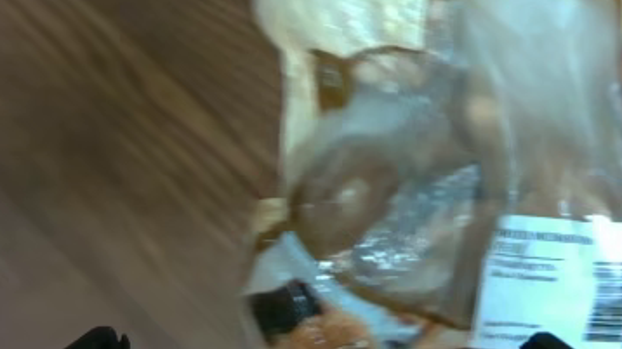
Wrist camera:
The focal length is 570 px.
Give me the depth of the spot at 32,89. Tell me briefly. Looking through the camera, the spot at 32,89 is about 23 cm away.
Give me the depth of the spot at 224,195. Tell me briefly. Looking through the camera, the spot at 224,195 is about 21 cm away.
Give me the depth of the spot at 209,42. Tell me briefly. Looking through the camera, the spot at 209,42 is about 22 cm away.
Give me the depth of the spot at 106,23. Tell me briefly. Looking through the camera, the spot at 106,23 is about 23 cm away.
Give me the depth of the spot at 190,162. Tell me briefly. Looking through the camera, the spot at 190,162 is about 21 cm away.
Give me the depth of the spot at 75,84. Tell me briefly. Looking through the camera, the spot at 75,84 is about 23 cm away.
